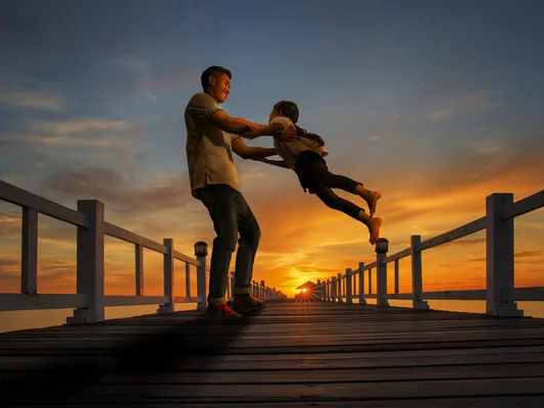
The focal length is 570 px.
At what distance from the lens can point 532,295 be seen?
4.57 m

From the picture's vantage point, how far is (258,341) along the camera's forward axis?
2939 mm

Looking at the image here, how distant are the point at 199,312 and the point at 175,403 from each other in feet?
21.3

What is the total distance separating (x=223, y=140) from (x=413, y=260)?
5210mm

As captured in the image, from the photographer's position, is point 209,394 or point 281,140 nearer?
point 209,394

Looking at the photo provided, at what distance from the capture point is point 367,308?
9.65 meters

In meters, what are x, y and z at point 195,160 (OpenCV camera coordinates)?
(-0.59, -0.33, 4.36)

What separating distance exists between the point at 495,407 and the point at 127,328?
331 cm

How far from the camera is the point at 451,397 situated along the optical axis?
146cm

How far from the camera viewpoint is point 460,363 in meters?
2.02

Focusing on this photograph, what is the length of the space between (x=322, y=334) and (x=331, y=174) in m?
2.63

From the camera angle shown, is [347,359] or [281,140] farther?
[281,140]

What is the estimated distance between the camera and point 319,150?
572cm

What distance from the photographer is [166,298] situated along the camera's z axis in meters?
7.94

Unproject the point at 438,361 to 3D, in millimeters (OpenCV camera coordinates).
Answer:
(613, 581, 2081)

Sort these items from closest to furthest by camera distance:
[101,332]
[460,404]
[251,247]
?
[460,404]
[101,332]
[251,247]

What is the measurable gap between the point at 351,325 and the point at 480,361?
2292 mm

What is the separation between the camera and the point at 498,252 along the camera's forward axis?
540 cm

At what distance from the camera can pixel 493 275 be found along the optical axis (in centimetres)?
538

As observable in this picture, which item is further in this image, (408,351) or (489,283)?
(489,283)

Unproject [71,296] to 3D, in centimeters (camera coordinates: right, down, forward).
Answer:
(-167, 77, 477)

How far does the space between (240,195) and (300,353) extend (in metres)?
2.46

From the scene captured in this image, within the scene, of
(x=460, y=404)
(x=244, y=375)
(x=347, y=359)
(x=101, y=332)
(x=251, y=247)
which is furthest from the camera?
(x=251, y=247)
